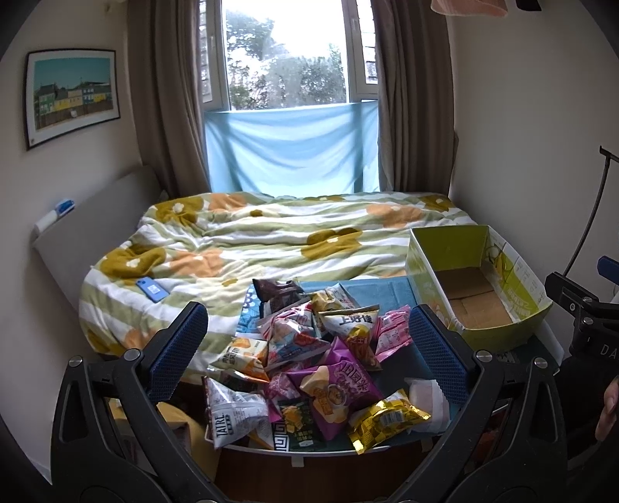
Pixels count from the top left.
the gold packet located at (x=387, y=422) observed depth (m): 0.24
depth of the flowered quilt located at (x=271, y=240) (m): 1.07
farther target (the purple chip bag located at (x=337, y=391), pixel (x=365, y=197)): pixel (x=365, y=197)
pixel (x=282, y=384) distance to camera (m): 0.31
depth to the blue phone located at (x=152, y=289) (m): 0.75
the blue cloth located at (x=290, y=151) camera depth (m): 1.50
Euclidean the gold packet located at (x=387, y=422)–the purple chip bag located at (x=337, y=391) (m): 0.09
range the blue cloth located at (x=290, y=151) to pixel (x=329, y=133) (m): 0.28
